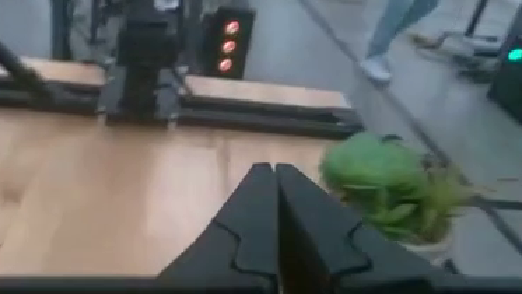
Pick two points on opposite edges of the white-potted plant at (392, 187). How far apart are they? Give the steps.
True size ≈ 12.3 cm
Edge pixels: (328, 151), (452, 221)
Size in the image = √((452 - 328)² + (221 - 151)²) = 142 px
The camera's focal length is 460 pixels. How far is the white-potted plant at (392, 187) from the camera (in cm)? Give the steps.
Depth = focal length × true size / size in the image = 460 × 12.3 / 142 = 39.8 cm
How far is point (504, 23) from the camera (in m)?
4.078
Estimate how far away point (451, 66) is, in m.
3.963
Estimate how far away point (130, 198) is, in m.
0.554
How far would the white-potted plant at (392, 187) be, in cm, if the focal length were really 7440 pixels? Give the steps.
Depth = focal length × true size / size in the image = 7440 × 12.3 / 142 = 644.5 cm
